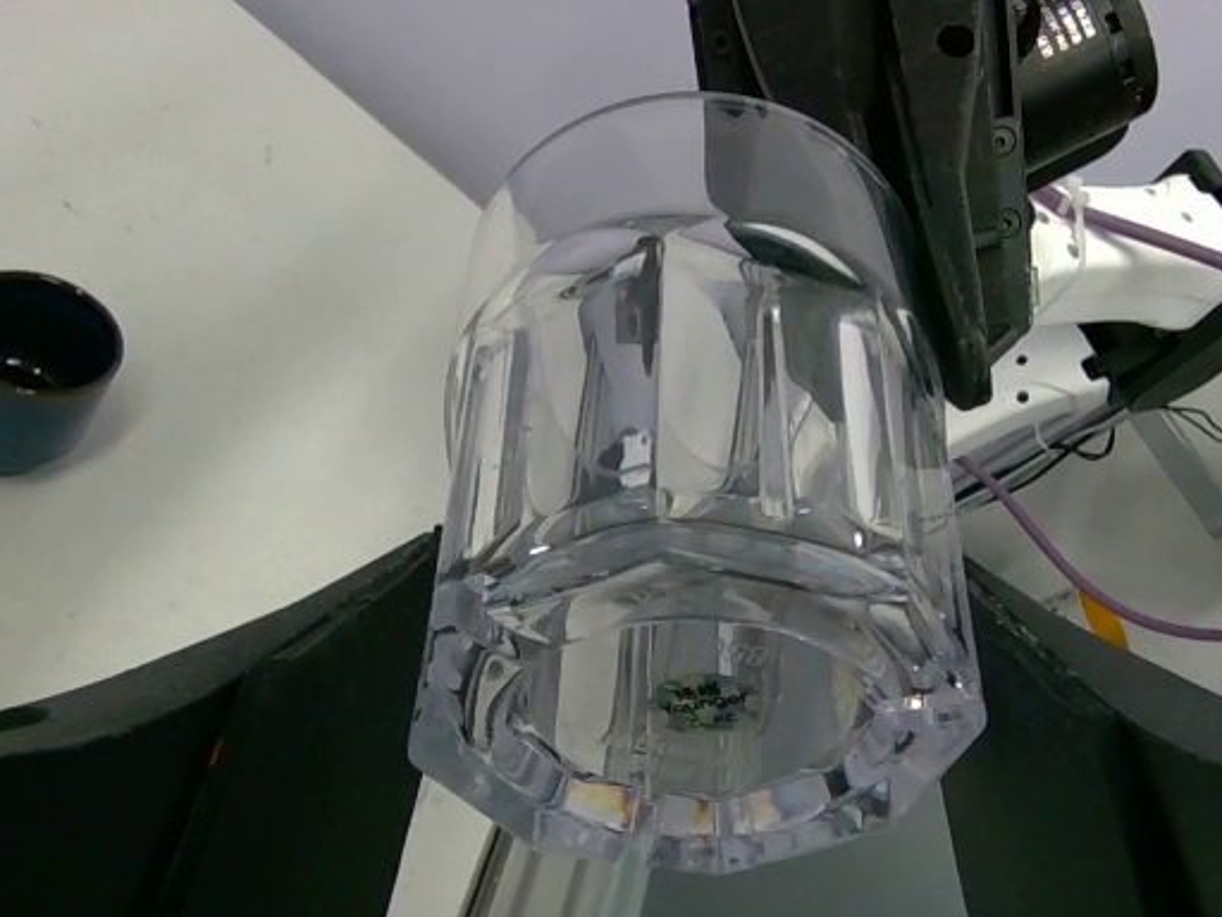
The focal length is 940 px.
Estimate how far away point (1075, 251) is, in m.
0.39
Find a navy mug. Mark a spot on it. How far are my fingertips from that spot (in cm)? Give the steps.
Where the fingertips would meet: pixel (682, 556), depth ≈ 14.9 cm
Navy mug: pixel (41, 349), depth ≈ 42.3 cm
Ahead = object depth - fingertip depth = 42.3 - 14.9 = 27.4 cm
Right of the fingertips ≈ -30.4 cm
Down from the fingertips ≈ -6.1 cm
Straight-line distance = √(ahead² + right² + down²) = √(27.4² + (-30.4)² + (-6.1)²) = 41.4 cm
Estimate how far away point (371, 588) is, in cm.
11.7
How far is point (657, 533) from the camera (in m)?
0.09
